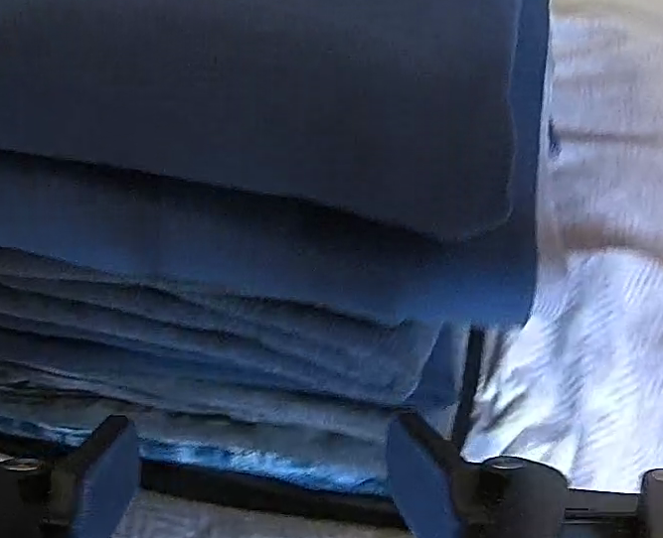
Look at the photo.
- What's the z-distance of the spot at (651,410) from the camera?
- 0.284 m
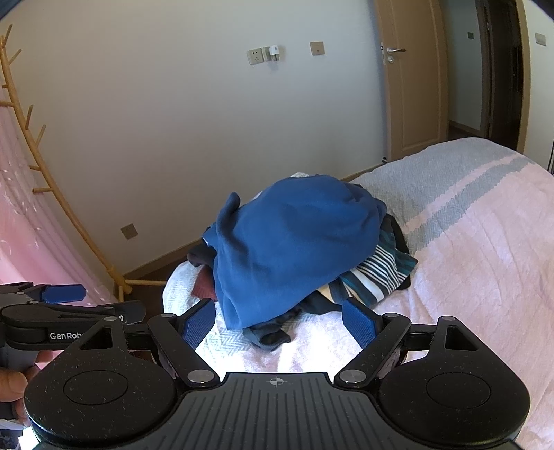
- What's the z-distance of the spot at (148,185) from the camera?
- 1.278 m
